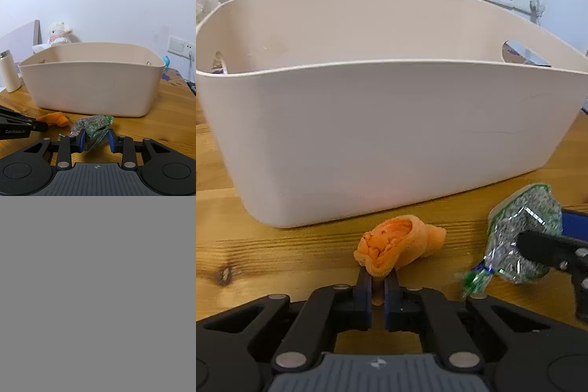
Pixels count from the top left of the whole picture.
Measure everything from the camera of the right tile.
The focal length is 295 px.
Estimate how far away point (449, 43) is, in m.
0.314
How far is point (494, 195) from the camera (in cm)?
23.2
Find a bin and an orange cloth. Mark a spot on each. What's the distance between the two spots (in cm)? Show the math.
Bin: at (378, 134), depth ≈ 13.6 cm
Orange cloth: at (397, 241), depth ≈ 14.8 cm
Difference in the image plane ≈ 5.3 cm
Depth difference = 14.8 - 13.6 = 1.2 cm
Total distance = √(difference in the image plane² + depth difference²) = √(5.3² + 1.2²) = 5.4 cm
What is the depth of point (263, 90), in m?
0.098
